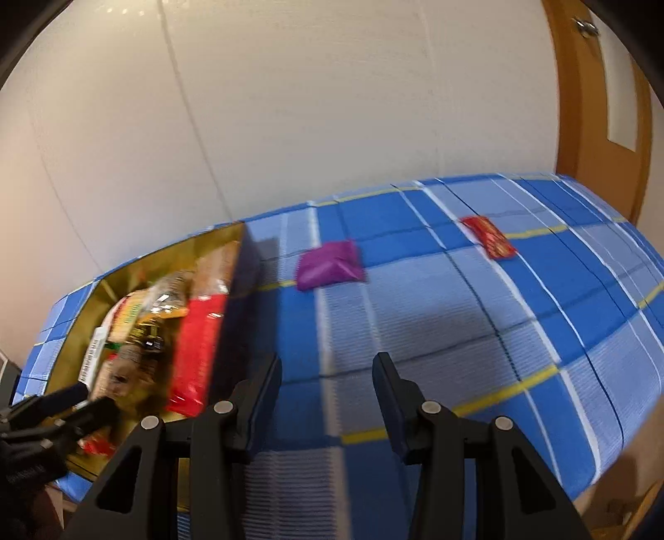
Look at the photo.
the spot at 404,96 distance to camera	30.9 centimetres.
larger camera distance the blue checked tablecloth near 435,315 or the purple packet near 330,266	The purple packet.
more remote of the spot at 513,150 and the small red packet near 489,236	The spot at 513,150.
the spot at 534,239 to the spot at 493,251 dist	8.3 centimetres.
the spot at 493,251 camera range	21.4 centimetres.
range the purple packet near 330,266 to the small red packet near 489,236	16.7 centimetres.
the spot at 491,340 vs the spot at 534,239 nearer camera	The spot at 491,340.
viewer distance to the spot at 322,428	14.6 centimetres.
